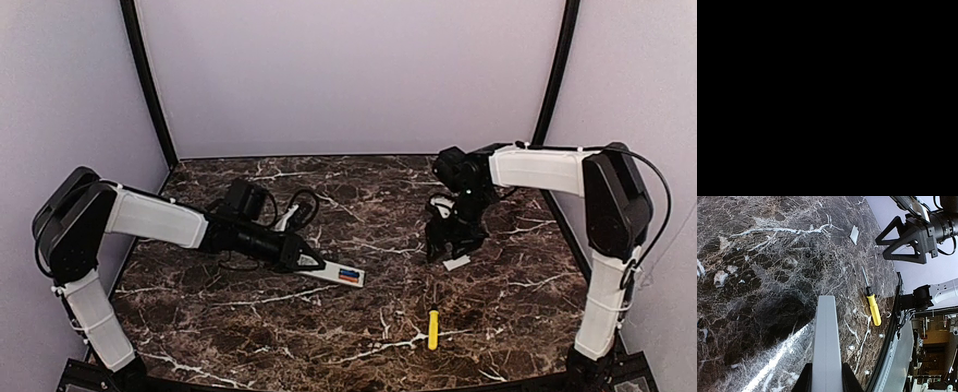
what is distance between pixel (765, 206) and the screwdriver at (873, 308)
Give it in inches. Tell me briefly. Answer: ~11.3 inches
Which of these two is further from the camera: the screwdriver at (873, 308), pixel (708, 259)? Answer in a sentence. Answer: The screwdriver at (873, 308) is the more distant one.
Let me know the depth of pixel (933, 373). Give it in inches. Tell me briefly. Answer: 123.1 inches from the camera.
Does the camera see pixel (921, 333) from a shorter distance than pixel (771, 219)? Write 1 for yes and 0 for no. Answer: 0
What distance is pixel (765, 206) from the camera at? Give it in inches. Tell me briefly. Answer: Approximately 5.8 inches.
